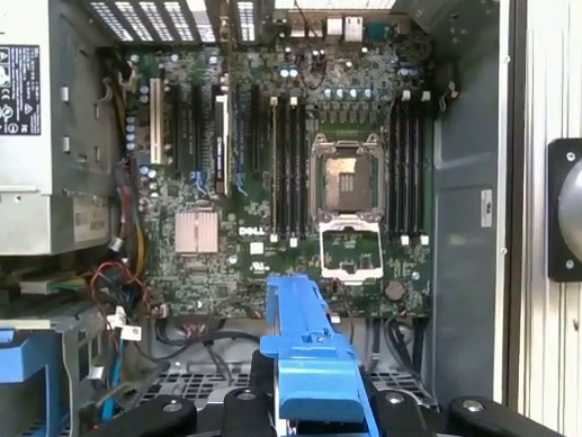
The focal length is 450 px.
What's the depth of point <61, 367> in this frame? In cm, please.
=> 38.0 cm.
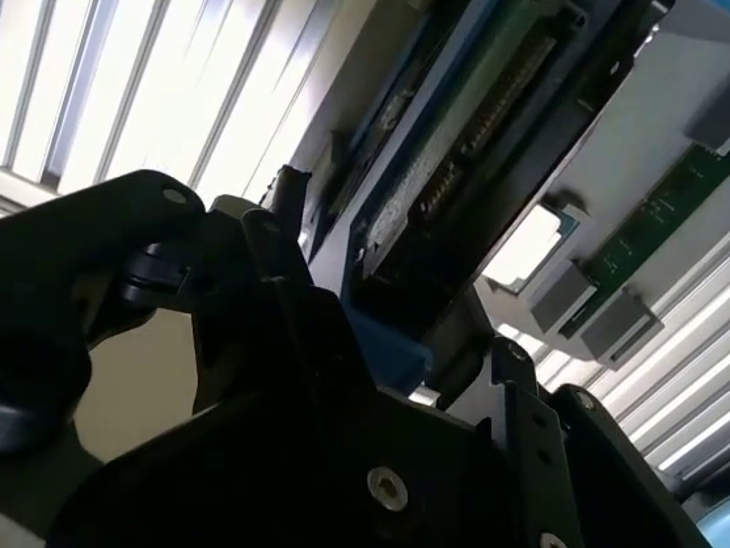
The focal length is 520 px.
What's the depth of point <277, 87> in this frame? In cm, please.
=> 22.9 cm.
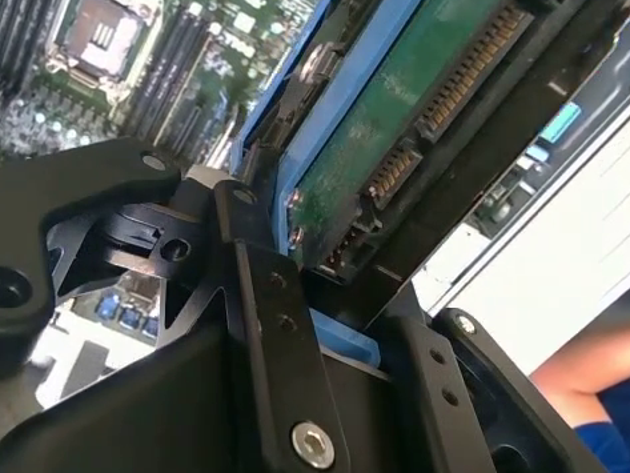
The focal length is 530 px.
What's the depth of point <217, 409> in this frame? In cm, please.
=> 7.4 cm.
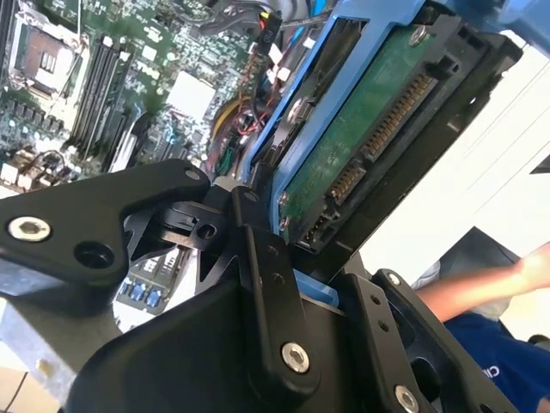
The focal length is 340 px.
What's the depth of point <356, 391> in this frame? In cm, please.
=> 7.7 cm.
